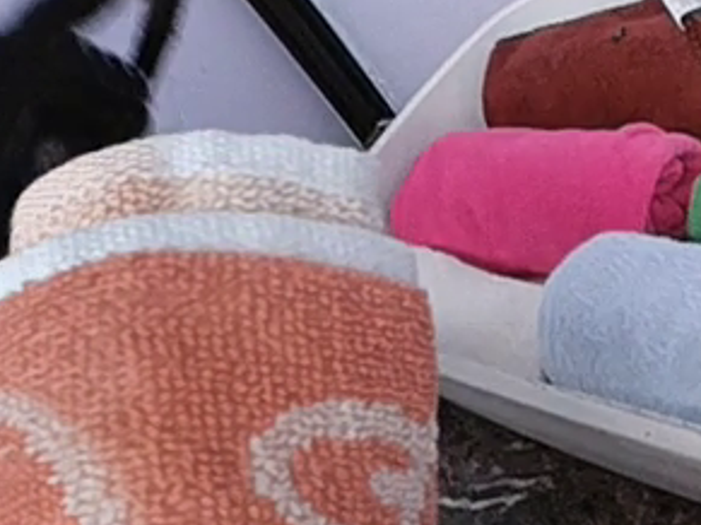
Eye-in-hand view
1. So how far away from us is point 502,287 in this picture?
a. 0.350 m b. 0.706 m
a
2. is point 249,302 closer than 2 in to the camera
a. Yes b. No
b
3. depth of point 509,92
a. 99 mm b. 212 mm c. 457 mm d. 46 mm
c
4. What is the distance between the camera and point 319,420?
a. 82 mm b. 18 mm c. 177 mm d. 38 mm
a
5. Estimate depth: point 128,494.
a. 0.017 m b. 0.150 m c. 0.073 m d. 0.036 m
c
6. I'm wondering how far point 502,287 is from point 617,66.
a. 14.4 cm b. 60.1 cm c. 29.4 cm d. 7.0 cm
a
